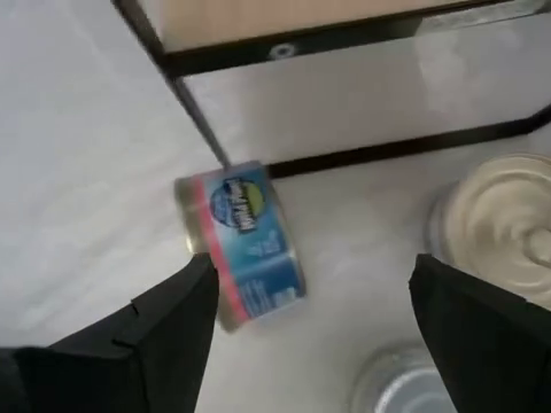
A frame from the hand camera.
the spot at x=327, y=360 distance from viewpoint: 23.3 cm.
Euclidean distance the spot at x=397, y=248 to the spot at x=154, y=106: 19.2 cm.
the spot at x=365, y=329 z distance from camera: 23.4 cm.
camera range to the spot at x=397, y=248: 23.8 cm.
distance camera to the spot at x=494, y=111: 24.5 cm.
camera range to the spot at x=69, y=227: 25.7 cm.
